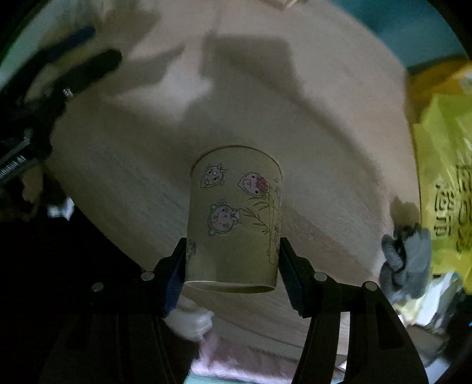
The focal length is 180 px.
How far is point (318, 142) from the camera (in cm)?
17.7
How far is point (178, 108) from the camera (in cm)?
16.6
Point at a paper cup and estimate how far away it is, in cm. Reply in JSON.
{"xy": [233, 234], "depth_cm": 8.7}
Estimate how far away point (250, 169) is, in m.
0.10
